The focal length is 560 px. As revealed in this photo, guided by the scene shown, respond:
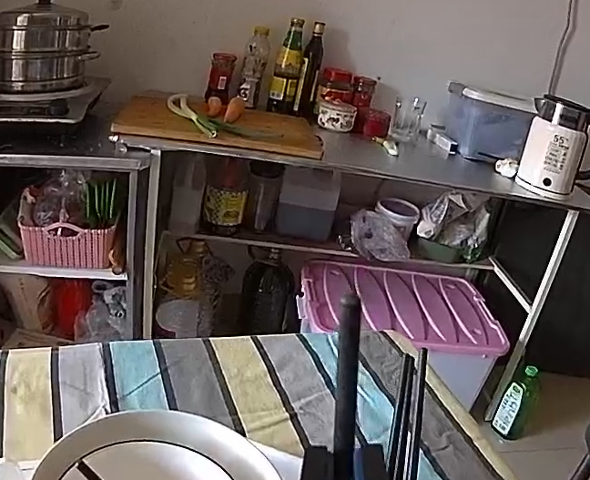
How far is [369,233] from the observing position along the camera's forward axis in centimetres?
155.8

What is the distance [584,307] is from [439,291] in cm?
59.3

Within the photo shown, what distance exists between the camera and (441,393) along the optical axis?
0.54 metres

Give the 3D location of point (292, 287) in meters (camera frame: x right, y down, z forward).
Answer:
(-0.007, 0.137, 1.623)

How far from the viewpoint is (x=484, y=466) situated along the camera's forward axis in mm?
449

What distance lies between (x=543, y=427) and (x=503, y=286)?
46.7cm

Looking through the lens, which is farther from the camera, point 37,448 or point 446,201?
point 446,201

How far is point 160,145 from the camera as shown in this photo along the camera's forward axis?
108.3 centimetres

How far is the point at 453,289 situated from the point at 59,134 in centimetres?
113.6

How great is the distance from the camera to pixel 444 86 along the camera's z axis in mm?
1554

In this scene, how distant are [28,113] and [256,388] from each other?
0.85 meters

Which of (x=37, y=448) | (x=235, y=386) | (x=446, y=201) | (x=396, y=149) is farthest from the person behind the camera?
(x=446, y=201)

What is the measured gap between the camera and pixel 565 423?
62.48 inches

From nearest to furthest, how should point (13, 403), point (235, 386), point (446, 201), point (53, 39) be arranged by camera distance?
point (13, 403), point (235, 386), point (53, 39), point (446, 201)

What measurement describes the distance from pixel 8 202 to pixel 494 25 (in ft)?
4.56

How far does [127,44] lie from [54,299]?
2.331 ft

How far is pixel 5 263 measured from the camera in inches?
44.59

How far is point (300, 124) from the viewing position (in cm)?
134.2

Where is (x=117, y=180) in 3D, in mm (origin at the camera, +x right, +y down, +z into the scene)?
(-386, -135, 1181)

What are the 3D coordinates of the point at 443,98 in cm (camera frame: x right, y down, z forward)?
(42.5, -42.1, 156.7)

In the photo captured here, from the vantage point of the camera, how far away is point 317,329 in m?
1.32

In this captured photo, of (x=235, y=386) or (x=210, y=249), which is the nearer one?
(x=235, y=386)

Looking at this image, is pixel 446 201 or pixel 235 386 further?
pixel 446 201
